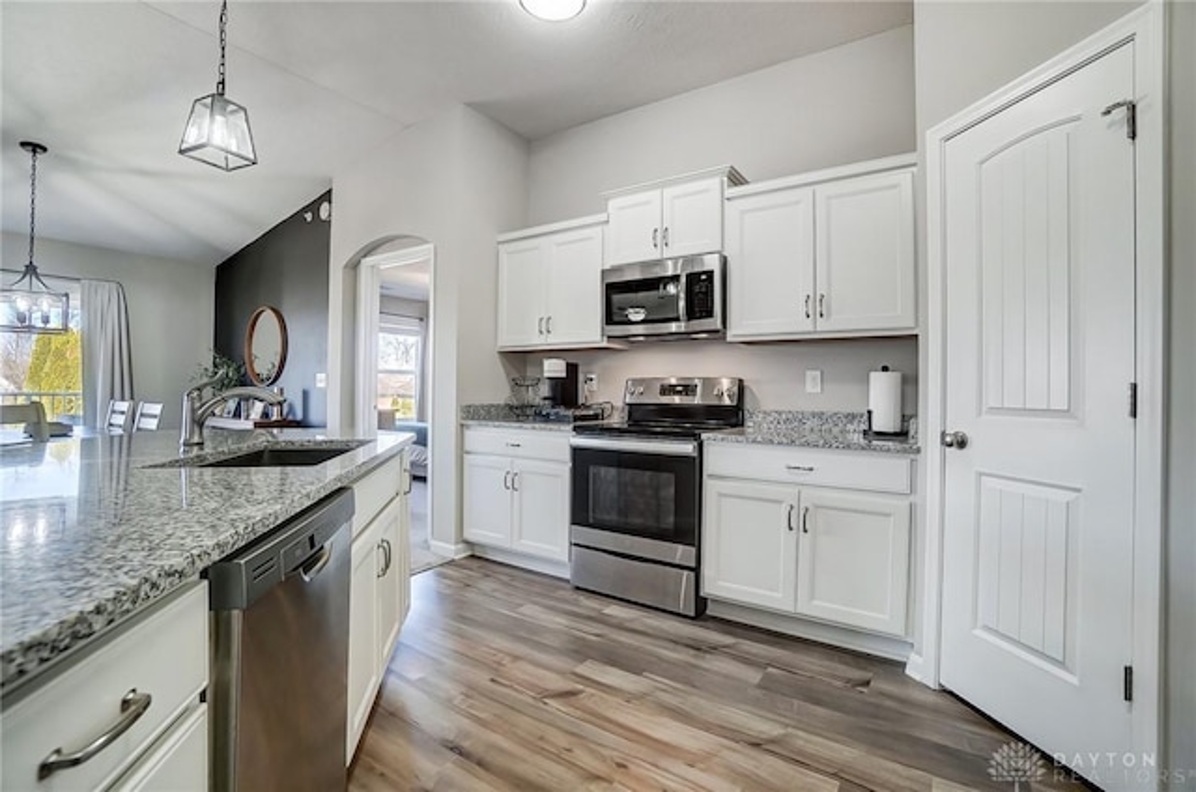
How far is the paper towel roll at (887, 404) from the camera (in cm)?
236.3
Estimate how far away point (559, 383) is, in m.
3.566
